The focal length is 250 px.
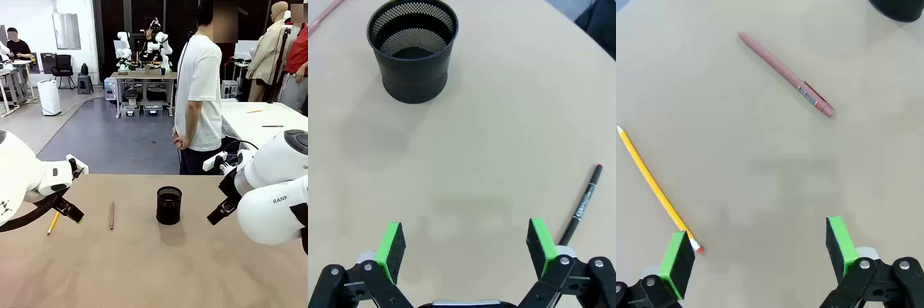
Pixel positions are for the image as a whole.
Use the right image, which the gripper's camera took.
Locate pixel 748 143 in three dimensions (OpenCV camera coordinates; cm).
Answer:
(-2.2, -1.1, 25.8)

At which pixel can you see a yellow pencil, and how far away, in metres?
[657,189], 0.256 metres

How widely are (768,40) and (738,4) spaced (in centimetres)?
7.2

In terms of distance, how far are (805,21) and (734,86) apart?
0.12 m

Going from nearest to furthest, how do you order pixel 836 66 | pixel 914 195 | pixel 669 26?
pixel 914 195 → pixel 836 66 → pixel 669 26

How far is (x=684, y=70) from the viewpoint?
27.6 centimetres

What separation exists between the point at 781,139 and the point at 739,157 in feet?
0.15

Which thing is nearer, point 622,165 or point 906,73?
point 906,73

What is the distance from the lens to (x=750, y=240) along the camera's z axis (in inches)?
9.70

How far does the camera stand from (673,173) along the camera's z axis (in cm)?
26.3

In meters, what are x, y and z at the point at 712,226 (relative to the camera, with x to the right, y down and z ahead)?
(-0.060, 0.076, 0.252)

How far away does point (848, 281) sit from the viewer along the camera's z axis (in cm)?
8.3

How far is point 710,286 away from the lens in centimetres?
24.4

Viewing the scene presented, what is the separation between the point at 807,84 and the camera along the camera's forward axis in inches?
10.11

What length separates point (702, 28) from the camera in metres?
0.28

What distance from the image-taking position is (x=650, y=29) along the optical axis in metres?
0.29

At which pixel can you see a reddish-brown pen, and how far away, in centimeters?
[786, 75], 26.0 centimeters

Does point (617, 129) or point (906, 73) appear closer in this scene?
point (906, 73)

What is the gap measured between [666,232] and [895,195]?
0.831ft
